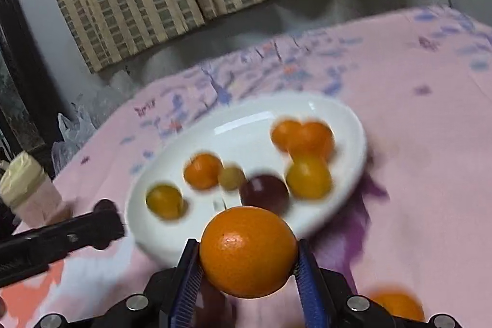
Operator: If the robot picked up the orange located at (248, 249), which way would it have to carry it in the image to reach the white oval plate located at (235, 132), down or up?
A) down B) up
Robot: B
Operator: With the gripper fingers opening to 0.08 m, is the orange located at (248, 249) too wide to fit between them?
A) No B) Yes
Robot: A
Operator: The white oval plate located at (235, 132) stays put; to reach it, must the orange located at (248, 249) move farther from the camera or closer to it?
A) farther B) closer
Robot: A
